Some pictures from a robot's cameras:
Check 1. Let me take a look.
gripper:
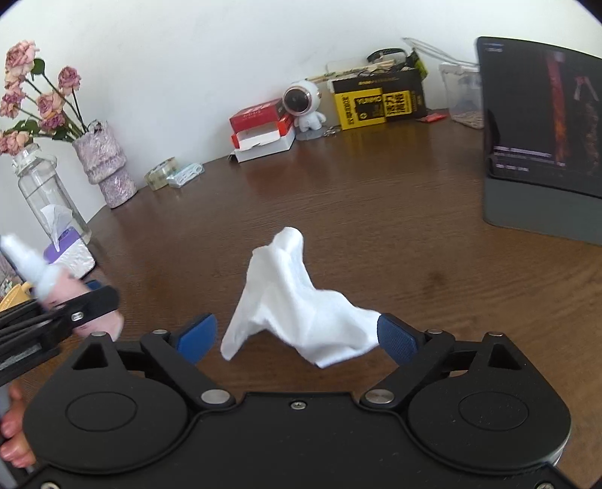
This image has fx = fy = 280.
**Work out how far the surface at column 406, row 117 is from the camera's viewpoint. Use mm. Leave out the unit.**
514

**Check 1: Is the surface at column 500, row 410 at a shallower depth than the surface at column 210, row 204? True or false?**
true

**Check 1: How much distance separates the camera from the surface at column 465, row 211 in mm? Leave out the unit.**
250

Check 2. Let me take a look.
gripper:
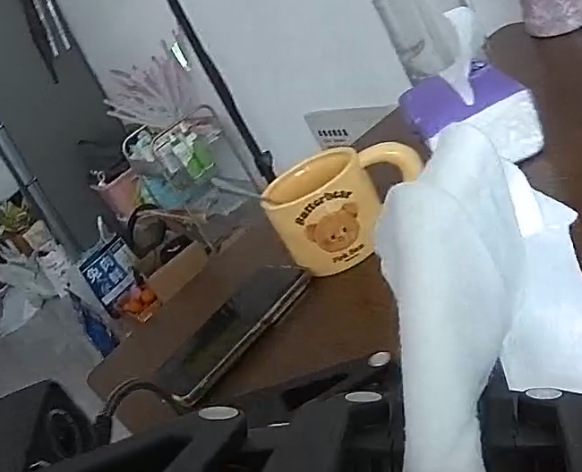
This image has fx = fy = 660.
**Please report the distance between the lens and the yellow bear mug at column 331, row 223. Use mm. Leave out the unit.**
543

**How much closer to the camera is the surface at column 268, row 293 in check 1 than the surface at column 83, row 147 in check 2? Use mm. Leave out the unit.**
2668

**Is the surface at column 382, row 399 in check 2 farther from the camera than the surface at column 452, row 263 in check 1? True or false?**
false

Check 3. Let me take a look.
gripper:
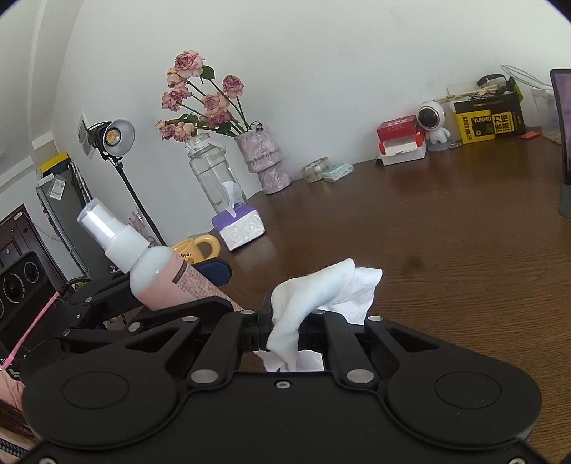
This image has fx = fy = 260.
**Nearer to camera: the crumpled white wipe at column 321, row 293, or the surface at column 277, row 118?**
crumpled white wipe at column 321, row 293

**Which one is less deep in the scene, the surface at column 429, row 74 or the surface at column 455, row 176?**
surface at column 455, row 176

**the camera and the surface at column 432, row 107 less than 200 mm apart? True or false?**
false

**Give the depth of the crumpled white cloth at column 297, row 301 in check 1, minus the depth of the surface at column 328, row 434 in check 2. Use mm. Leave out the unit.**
62

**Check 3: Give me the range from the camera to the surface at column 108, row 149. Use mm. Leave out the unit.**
998

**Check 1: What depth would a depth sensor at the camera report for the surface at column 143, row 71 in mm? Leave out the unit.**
527

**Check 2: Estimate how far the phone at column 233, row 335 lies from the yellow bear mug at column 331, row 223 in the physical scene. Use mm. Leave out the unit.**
123

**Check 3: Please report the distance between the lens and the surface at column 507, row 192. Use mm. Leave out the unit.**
301

